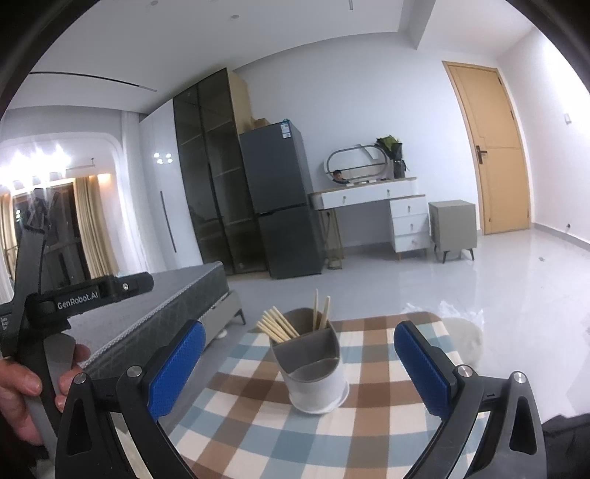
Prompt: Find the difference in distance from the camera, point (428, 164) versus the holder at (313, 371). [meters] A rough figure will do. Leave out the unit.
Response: 1.6

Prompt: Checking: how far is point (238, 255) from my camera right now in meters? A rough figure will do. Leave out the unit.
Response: 2.3

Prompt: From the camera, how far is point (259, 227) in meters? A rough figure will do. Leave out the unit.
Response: 2.0

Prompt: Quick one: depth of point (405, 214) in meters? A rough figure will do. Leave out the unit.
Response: 1.8

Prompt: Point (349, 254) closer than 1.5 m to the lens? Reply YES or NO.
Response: NO

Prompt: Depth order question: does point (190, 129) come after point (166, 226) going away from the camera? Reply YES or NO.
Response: NO

